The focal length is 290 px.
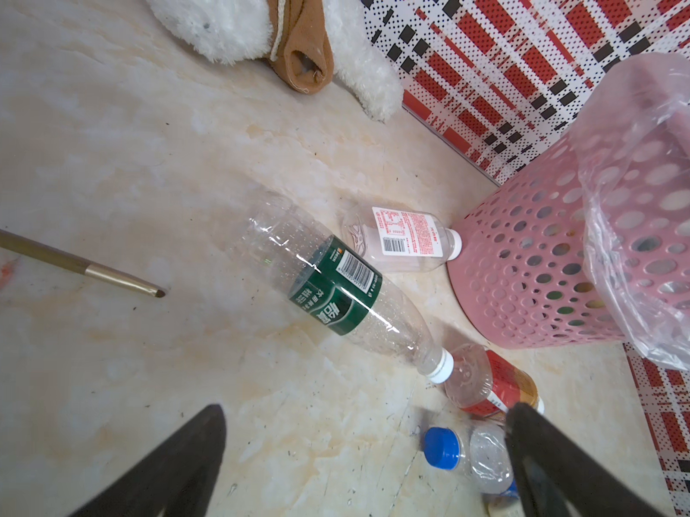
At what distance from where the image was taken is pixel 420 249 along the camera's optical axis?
31.0cm

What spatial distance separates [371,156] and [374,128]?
56mm

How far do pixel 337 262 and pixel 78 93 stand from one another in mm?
236

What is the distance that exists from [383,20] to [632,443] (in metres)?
0.81

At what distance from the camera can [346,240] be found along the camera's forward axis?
314mm

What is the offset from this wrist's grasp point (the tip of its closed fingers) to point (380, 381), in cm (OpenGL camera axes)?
(2.8, -6.1, -18.4)

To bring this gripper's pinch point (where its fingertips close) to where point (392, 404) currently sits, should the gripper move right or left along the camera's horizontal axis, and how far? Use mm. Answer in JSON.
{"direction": "right", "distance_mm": 40}

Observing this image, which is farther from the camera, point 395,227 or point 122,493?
point 395,227

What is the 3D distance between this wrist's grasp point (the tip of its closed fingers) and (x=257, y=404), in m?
0.15

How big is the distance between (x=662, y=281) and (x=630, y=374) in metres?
0.56

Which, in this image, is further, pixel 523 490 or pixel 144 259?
pixel 144 259

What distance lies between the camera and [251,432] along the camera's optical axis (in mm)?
213

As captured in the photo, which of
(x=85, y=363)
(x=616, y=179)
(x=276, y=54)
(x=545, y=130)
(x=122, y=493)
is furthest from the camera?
(x=545, y=130)

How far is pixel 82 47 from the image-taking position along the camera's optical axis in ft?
0.84

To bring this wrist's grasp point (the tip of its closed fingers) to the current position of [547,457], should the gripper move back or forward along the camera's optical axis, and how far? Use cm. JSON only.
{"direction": "back", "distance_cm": 2.4}

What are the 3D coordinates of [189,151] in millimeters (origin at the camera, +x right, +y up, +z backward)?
(-137, 90, -269)

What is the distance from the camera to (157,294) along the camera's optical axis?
213mm

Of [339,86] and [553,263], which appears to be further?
[339,86]

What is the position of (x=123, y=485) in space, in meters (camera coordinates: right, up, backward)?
(-0.048, -0.046, -0.067)

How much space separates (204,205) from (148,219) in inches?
1.61

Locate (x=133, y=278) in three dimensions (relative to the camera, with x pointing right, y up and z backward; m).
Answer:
(-0.145, -0.013, -0.211)

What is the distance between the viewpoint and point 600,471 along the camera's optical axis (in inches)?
2.45

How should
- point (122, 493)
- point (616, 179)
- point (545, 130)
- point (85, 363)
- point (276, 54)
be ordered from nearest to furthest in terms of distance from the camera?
point (122, 493), point (85, 363), point (616, 179), point (276, 54), point (545, 130)

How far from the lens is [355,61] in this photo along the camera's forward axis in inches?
14.22

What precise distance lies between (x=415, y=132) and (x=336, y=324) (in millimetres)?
376

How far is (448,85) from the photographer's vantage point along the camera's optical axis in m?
0.51

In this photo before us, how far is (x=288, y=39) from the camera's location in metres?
0.28
